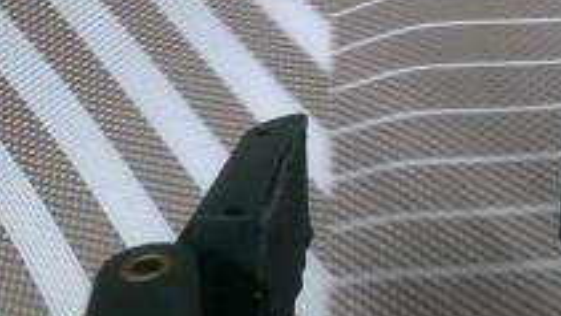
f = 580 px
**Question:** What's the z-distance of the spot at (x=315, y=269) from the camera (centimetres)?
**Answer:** Roughly 12.3 cm.

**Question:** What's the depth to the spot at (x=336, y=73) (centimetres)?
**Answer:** Its depth is about 15.7 cm.

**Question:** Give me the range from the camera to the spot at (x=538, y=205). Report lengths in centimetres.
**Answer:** 11.2 cm from the camera.

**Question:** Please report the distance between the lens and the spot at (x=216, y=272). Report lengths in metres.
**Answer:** About 0.074 m from the camera.

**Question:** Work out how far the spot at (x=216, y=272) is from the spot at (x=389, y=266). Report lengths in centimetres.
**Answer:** Best guess: 6.6 cm.

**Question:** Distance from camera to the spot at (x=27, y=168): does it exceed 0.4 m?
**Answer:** No.

